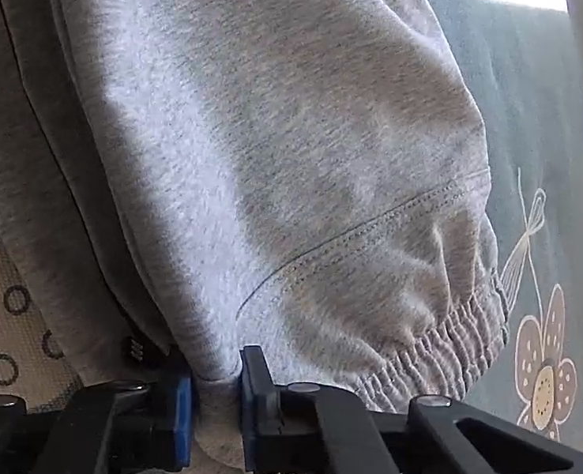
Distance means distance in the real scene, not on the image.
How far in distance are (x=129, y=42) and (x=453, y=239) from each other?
0.446ft

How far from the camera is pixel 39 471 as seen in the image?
0.067 m

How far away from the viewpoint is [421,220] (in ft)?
0.663

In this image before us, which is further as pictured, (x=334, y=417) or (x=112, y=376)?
(x=112, y=376)

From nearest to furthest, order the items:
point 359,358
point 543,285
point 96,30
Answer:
point 96,30 < point 359,358 < point 543,285

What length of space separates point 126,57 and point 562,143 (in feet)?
1.341

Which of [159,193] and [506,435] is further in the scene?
[159,193]

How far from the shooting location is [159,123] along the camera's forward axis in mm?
137

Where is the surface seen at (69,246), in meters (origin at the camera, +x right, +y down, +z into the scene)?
(-0.061, 0.003, 0.155)

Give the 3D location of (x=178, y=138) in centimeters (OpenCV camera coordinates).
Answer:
(-2.8, -2.5, 14.5)

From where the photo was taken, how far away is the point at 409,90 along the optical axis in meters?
0.204

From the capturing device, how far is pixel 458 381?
215 mm

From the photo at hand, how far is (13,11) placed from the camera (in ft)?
0.467

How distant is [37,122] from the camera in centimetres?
14.9

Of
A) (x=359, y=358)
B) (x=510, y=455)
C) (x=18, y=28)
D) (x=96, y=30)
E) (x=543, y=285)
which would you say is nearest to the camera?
(x=510, y=455)

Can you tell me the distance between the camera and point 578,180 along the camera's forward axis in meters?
0.468

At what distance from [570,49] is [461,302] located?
1.274ft

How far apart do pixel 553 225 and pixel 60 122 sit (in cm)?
37.5

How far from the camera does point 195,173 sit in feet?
0.483

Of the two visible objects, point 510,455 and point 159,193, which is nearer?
point 510,455

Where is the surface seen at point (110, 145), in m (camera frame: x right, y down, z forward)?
(-0.039, -0.020, 0.124)
